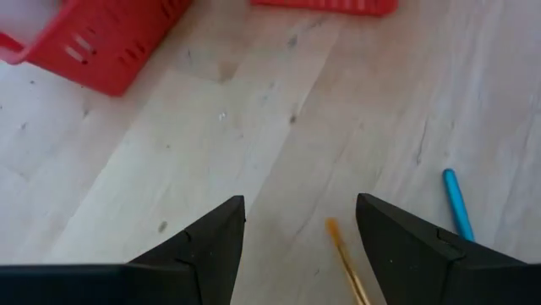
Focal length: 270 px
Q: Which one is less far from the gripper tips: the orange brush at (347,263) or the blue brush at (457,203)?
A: The orange brush
